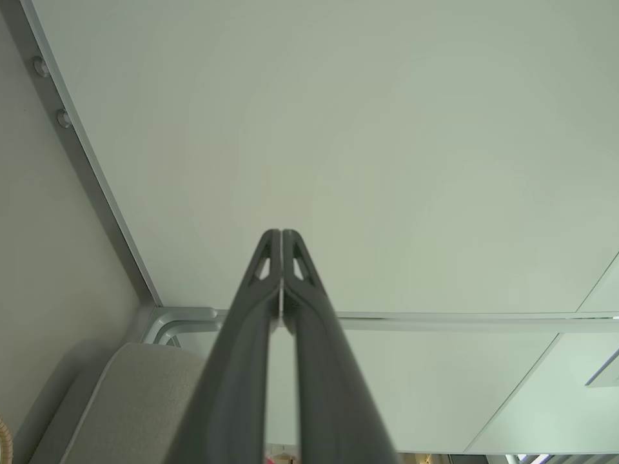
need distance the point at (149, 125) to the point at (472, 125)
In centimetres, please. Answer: 56.1 cm
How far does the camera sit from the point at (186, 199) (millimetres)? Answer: 640 mm
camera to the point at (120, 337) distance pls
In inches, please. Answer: 30.4 in
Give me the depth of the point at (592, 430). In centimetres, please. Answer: 117.2 cm
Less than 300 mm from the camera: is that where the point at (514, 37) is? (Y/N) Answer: N
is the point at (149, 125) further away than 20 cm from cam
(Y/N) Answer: Y
